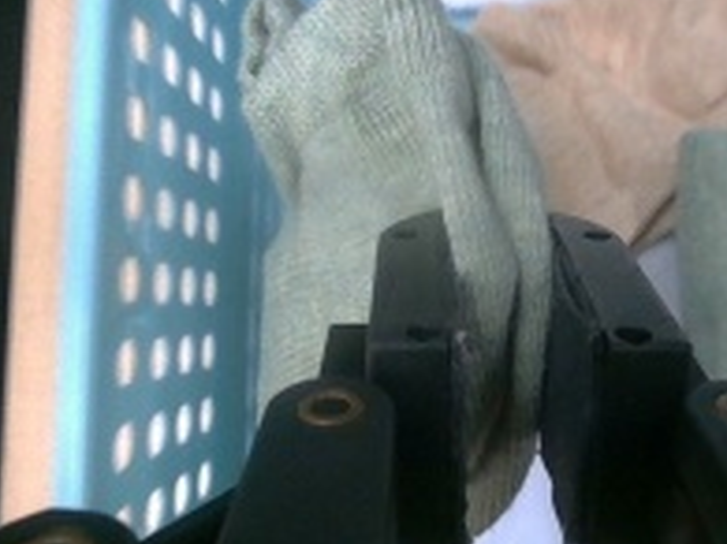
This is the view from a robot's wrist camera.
Along the viewing direction, how far away is the spot at (184, 20)? Measure in centimetres. Just the number. -> 17.6
depth of the spot at (139, 478)
Measure in centimetres. Just the number. -> 15.8
Compute the norm of the vector from the spot at (136, 385) to the spot at (98, 206). Measure in centimetres. Just the number. -> 3.6
From where this photo was taken, how far away is the spot at (98, 206)? Measure in centimetres. Just the number. -> 13.9
Depth to the spot at (80, 162), please. Measure in centimetres. Just the number. -> 13.9
What depth does the camera see the spot at (83, 258) at? Measure in centimetres. Just the number. -> 13.7
I need to know if the spot at (113, 176) is closer than 8.4 centimeters to the camera. Reply YES or NO. -> NO
